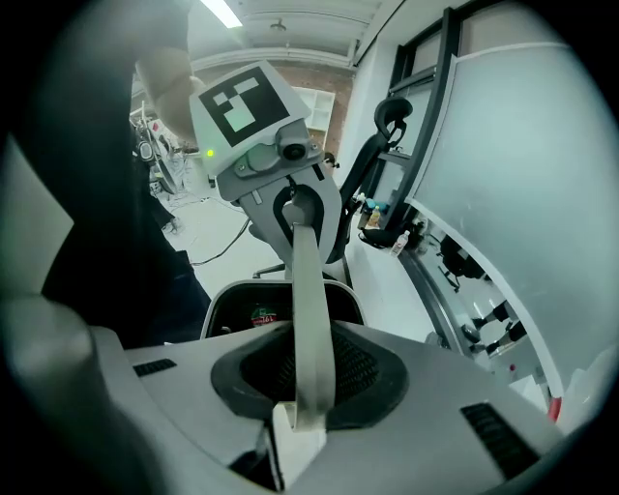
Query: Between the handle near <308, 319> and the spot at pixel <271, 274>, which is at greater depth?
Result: The spot at pixel <271, 274>
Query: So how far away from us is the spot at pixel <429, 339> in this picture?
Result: 0.514 metres
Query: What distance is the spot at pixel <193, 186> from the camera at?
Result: 2.376 metres
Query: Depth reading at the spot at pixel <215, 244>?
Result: 1.363 metres
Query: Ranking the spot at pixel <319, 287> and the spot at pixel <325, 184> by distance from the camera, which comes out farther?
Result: The spot at pixel <325, 184>
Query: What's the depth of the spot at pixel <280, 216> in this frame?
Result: 0.141 metres
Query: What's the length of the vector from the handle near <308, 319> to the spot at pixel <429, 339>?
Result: 0.809 metres
